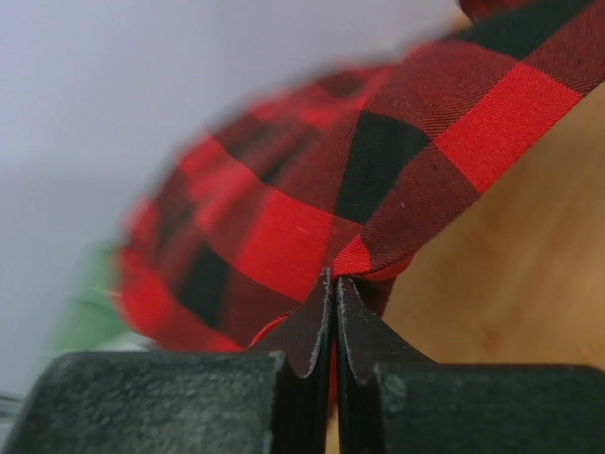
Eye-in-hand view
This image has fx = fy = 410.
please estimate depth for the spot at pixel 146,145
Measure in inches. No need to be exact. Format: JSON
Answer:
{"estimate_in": 25}
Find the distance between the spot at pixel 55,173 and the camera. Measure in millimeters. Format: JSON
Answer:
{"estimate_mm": 587}
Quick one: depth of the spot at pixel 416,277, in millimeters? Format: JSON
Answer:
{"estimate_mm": 585}
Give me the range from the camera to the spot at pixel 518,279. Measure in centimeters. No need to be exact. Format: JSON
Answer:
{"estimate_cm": 49}
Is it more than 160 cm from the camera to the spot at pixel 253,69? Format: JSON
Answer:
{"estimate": false}
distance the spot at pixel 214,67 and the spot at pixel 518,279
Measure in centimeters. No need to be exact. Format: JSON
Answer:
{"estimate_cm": 53}
